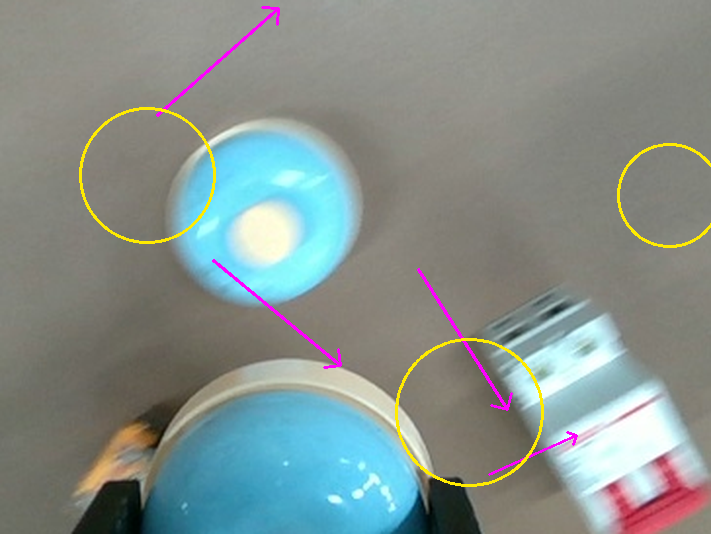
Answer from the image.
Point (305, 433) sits 14.2 cm from the camera.
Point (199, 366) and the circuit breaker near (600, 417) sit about 14.5 cm from each other.
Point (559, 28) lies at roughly 26.8 cm from the camera.
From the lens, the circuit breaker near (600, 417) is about 24.3 cm away.
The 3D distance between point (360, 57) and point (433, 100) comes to 3.0 cm.
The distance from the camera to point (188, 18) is 25.6 cm.
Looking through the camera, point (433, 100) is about 27.2 cm away.
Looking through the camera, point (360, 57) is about 26.5 cm away.
